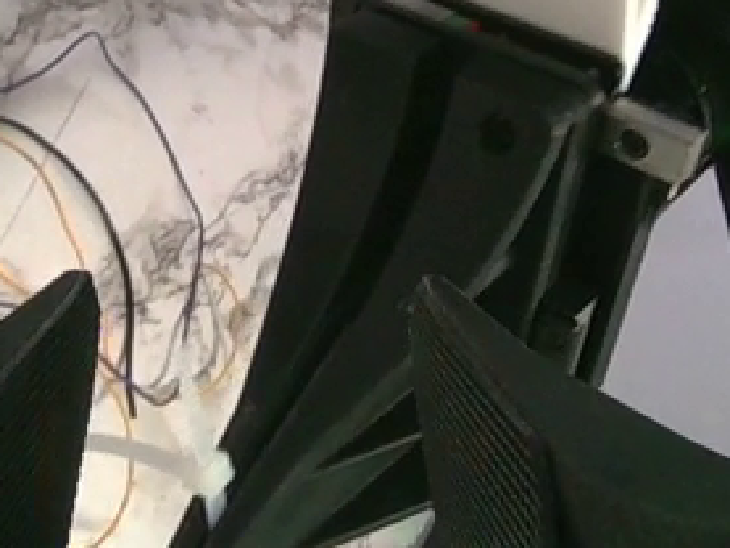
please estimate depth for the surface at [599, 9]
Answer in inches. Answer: about 7.6 in
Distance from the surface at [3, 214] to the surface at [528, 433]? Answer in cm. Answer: about 33.0 cm
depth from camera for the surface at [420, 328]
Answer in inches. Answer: about 5.3 in
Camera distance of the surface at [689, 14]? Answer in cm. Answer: about 23.5 cm
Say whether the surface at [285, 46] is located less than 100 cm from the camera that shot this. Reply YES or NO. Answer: YES
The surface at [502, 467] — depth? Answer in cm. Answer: about 9.3 cm
